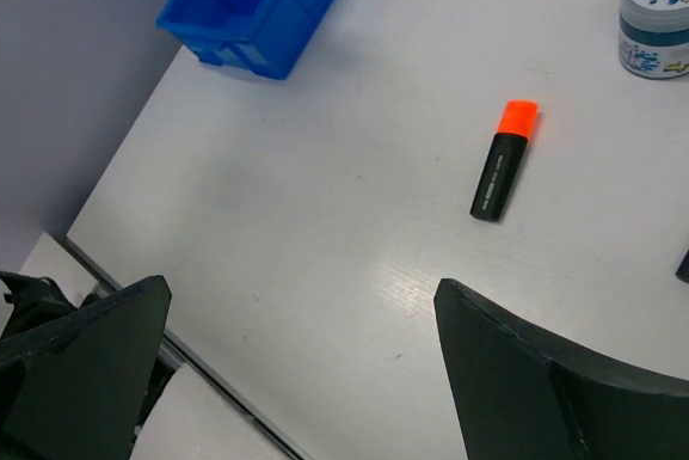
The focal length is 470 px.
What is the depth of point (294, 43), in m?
0.563
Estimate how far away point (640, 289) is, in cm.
31.0
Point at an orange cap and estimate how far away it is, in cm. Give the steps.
Location: (520, 114)
Opposite edges: (504, 114), (535, 122)
Apparent size = √((535 − 504)² + (122 − 114)²) = 32 px
Real size ≈ 2.5 cm
Depth = focal length × real size ÷ apparent size = 470 × 2.5 ÷ 32 = 36.7 cm
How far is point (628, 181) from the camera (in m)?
0.339
